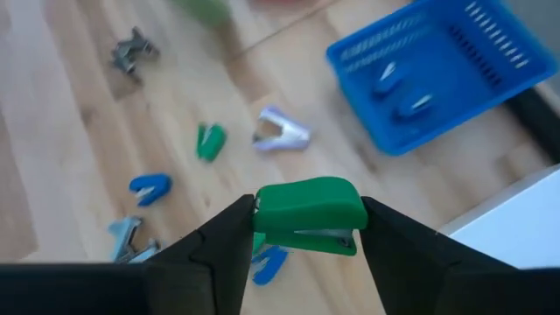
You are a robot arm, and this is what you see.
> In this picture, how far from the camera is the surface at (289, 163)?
11.4 in
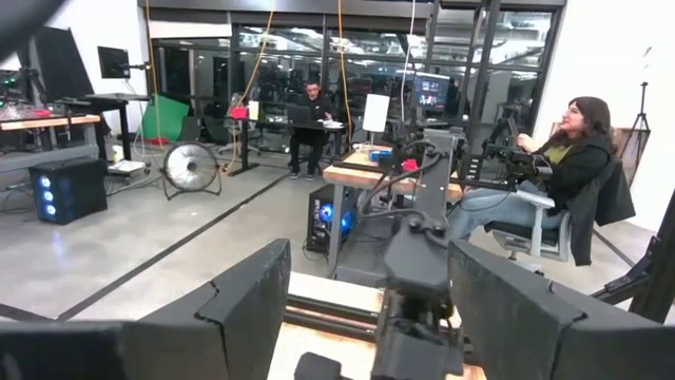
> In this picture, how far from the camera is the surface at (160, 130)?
195.0 in
